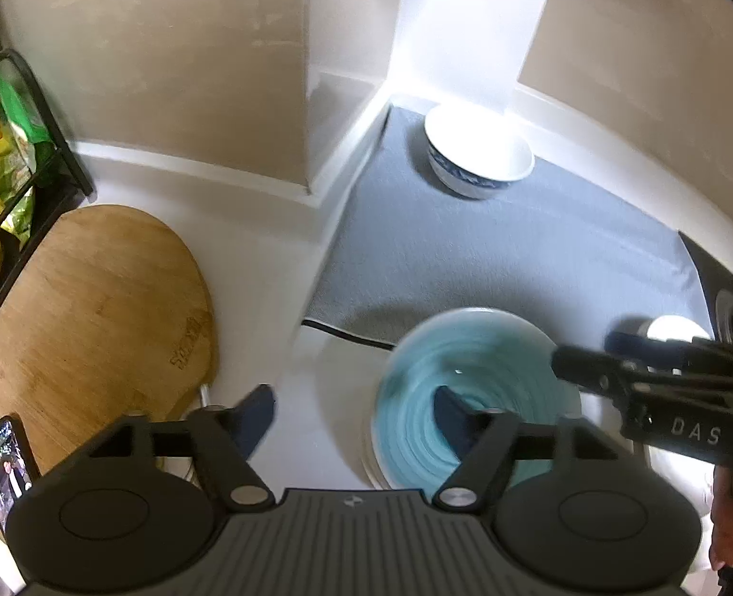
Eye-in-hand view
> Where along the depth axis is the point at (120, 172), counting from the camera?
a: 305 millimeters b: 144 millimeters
a
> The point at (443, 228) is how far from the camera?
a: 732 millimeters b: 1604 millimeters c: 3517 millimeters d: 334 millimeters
d
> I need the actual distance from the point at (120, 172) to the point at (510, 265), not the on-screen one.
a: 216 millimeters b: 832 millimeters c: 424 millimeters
c
